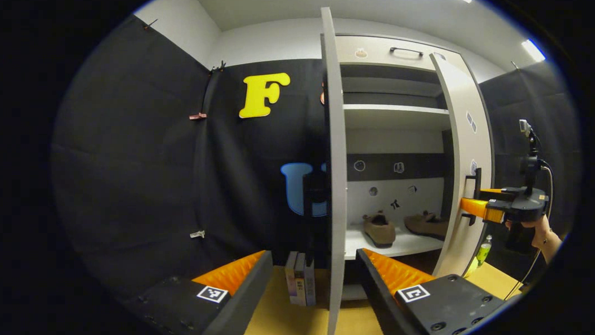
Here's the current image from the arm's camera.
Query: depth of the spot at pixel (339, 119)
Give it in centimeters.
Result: Estimated at 18.1 cm.
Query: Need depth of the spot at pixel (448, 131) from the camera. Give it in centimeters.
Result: The depth is 52.8 cm.
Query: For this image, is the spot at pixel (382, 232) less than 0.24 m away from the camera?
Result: no
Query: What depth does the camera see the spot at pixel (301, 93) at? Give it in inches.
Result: I'd estimate 39.6 in.
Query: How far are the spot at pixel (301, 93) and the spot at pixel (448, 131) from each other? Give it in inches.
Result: I get 33.1 in.
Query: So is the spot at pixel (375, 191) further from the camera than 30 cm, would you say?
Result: yes
